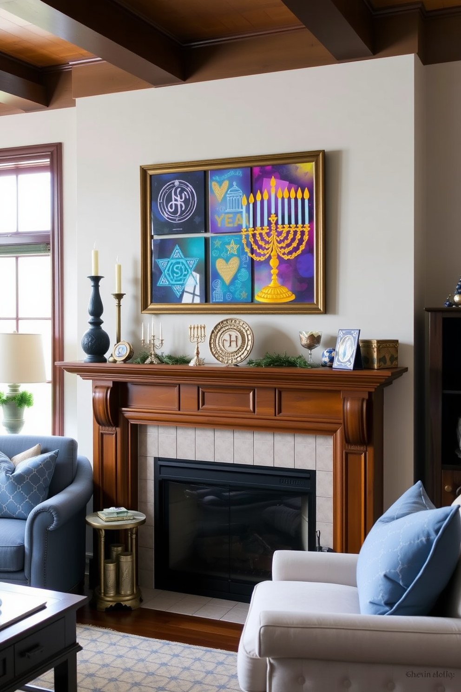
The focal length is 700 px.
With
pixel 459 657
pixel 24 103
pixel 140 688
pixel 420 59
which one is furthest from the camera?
pixel 24 103

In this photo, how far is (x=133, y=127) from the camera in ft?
13.1

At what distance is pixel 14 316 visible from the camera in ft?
15.4

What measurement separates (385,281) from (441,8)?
1.37 m

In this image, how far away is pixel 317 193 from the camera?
11.6ft

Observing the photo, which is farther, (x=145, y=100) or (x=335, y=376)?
(x=145, y=100)

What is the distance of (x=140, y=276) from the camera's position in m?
3.98

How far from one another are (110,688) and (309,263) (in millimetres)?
2161

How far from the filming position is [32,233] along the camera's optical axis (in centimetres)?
458

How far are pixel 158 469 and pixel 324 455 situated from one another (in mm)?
992

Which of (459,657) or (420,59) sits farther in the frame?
(420,59)

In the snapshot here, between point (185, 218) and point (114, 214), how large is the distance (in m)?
0.47

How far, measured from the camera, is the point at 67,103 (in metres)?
4.36

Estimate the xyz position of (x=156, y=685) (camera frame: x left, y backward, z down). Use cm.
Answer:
(31, -287, 140)

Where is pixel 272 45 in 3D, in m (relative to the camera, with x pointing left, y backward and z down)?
(-0.22, -3.63, -1.56)

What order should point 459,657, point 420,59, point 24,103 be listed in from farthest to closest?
point 24,103 > point 420,59 > point 459,657

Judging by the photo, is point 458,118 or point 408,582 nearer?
point 408,582

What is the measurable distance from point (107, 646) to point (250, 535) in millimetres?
981

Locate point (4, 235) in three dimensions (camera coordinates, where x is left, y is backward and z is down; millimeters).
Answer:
(1514, -4660, -742)

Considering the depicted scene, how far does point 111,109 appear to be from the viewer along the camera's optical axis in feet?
13.2

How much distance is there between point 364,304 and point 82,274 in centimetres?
170

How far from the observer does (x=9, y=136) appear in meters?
4.59

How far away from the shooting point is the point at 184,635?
3357mm
